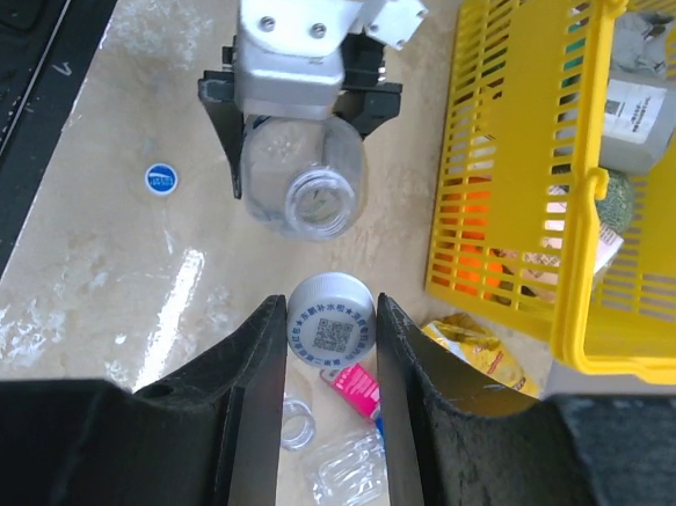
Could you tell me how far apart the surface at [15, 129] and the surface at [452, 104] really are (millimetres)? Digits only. 461
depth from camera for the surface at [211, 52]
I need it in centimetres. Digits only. 45.1
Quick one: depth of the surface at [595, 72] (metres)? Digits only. 0.357
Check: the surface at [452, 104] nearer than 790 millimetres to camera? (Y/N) Y.
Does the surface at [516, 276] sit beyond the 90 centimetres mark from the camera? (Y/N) N.
